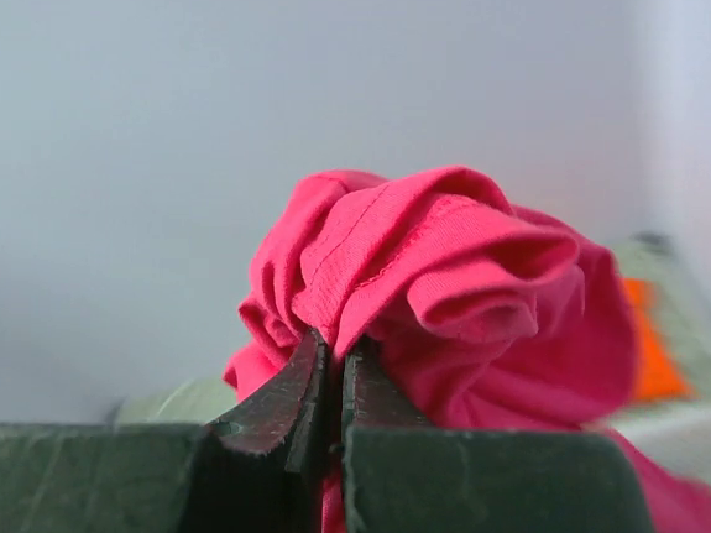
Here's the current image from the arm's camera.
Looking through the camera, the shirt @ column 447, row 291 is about 115 millimeters away.
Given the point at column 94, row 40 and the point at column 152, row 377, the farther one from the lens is the point at column 152, row 377.
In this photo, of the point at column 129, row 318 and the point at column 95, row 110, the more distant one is the point at column 129, row 318.
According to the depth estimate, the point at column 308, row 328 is 138 millimeters from the camera.
